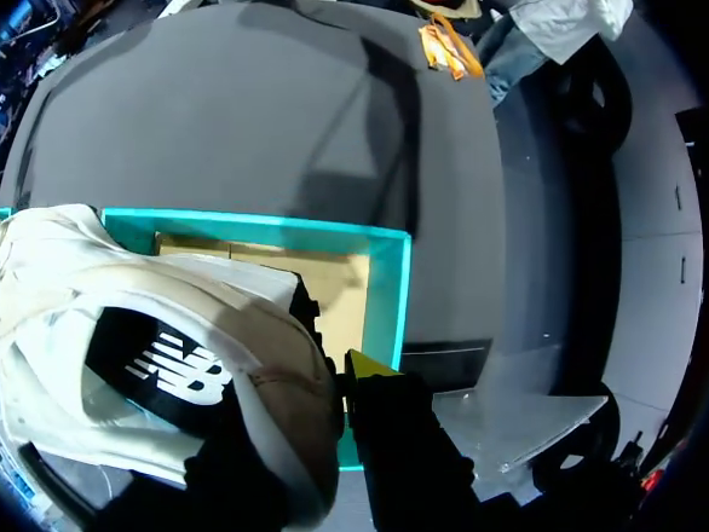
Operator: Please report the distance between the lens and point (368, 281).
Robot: 39.7 cm, roughly.
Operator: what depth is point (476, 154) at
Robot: Roughly 44.5 cm from the viewpoint.
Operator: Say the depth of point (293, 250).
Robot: It's about 37.5 cm away.
